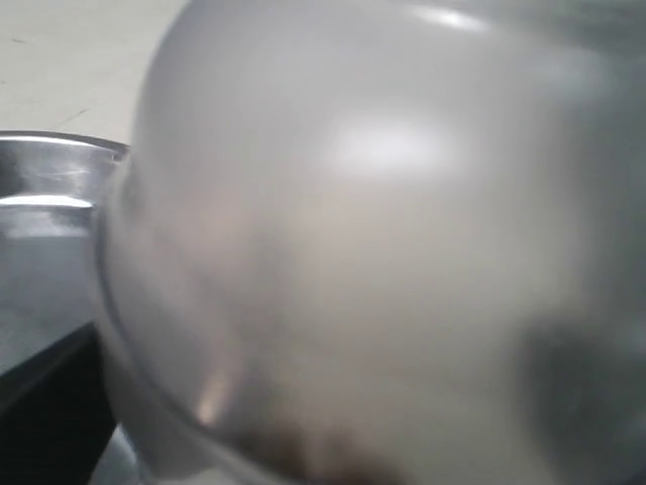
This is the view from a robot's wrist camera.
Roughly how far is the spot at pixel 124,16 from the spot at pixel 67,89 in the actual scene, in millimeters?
181 millimeters
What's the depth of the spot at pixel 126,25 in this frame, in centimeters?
50.8 centimeters
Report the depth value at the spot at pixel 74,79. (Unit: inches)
15.8 inches
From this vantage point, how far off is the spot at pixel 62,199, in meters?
0.280 meters
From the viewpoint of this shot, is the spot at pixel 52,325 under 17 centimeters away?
Nope
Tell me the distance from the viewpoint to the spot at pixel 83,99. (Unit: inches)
15.0 inches
